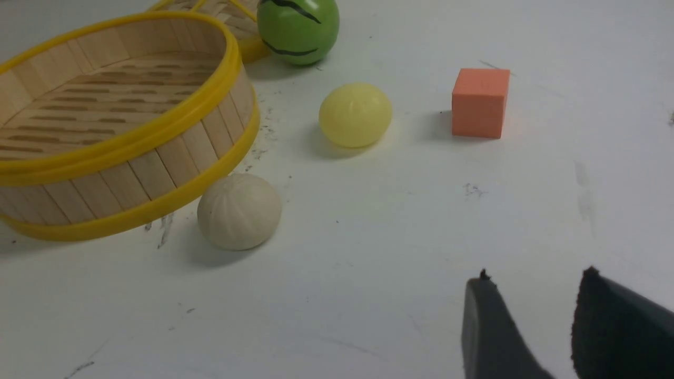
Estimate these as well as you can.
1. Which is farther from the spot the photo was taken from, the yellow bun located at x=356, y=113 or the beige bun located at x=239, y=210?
The more distant is the yellow bun.
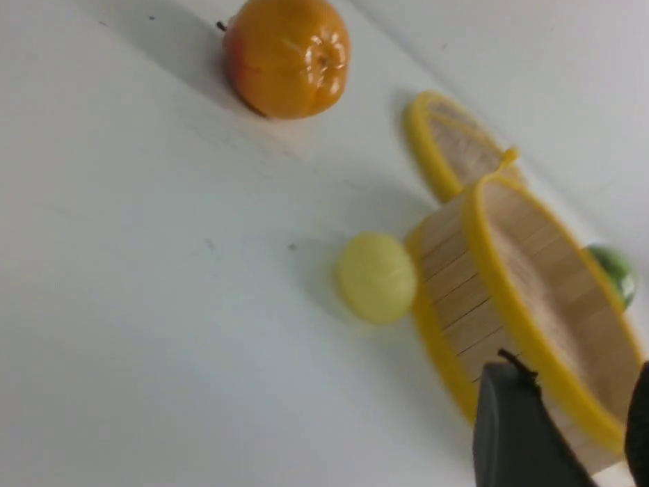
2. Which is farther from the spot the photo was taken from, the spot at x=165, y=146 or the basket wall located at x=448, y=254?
The more distant is the basket wall located at x=448, y=254.
